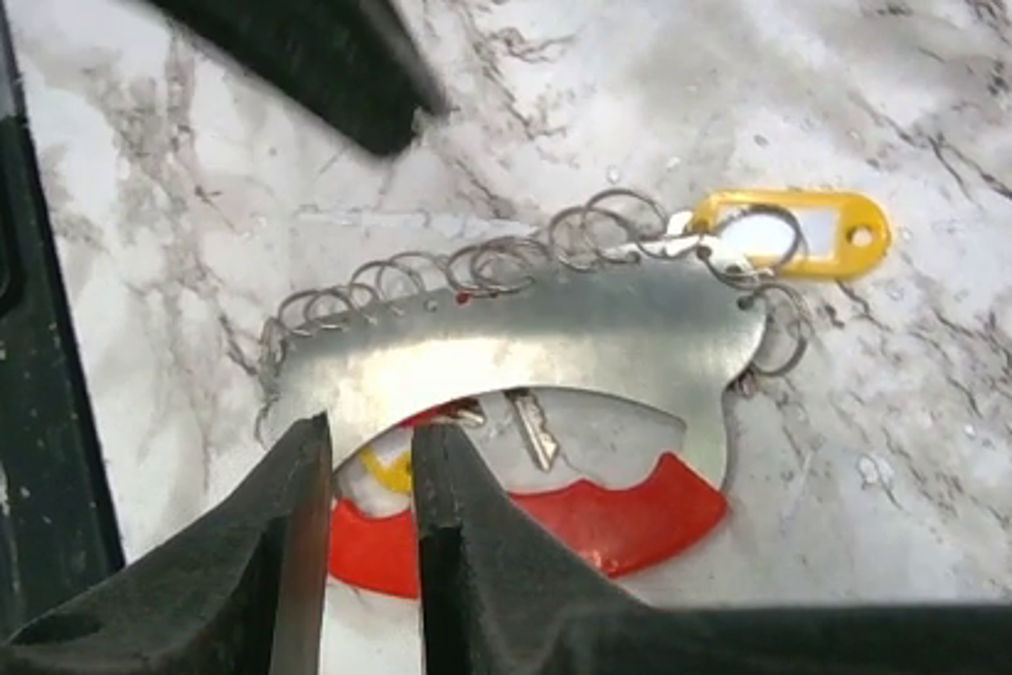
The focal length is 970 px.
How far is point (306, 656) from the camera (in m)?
0.113
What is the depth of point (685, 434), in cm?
24.2
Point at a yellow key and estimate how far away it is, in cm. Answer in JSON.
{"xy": [845, 227], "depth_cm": 23.9}
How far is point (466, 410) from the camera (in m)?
0.278
